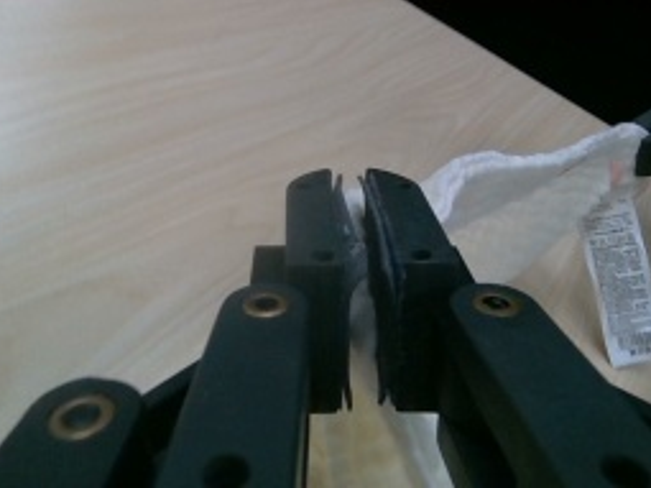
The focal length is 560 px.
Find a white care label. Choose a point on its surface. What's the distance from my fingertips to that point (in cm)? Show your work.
Where the fingertips would meet: pixel (343, 218), depth: about 11.4 cm
White care label: pixel (616, 259), depth: about 28.2 cm
Ahead = object depth - fingertip depth = 28.2 - 11.4 = 16.8 cm
Right of the fingertips: about 15.4 cm
Down from the fingertips: about 3.2 cm
Straight-line distance = sqrt(ahead^2 + right^2 + down^2) = sqrt(16.8^2 + 15.4^2 + 3.2^2) = 23.0 cm
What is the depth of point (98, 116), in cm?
31.1
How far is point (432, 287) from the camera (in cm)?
7.7
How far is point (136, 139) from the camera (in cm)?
30.6
